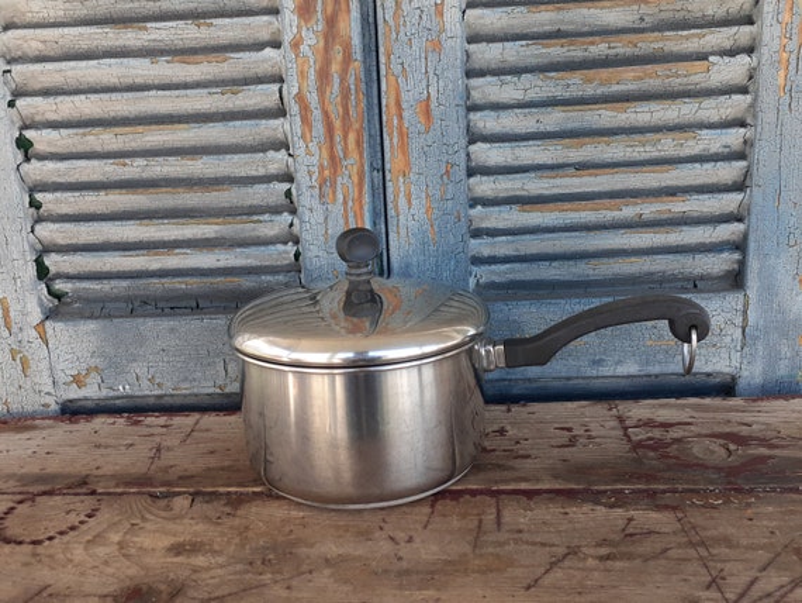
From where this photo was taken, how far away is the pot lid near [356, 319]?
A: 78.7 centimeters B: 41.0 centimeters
A
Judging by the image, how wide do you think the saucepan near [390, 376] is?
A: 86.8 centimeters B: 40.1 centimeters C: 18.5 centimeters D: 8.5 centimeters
C
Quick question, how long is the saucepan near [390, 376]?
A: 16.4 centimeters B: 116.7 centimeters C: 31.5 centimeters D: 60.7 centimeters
C
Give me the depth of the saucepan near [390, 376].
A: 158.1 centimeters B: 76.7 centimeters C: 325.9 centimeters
B
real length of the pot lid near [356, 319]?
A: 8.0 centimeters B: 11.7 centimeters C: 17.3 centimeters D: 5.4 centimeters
C
